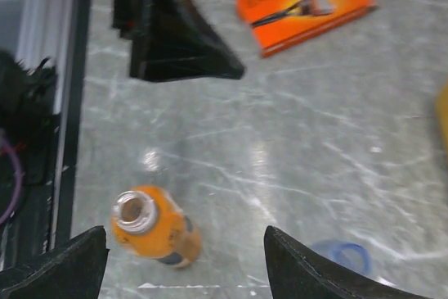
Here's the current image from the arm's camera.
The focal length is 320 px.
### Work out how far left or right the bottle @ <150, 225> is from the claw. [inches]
From here, 1.2 in left.

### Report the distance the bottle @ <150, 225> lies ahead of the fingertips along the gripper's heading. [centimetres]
5.9 cm more.

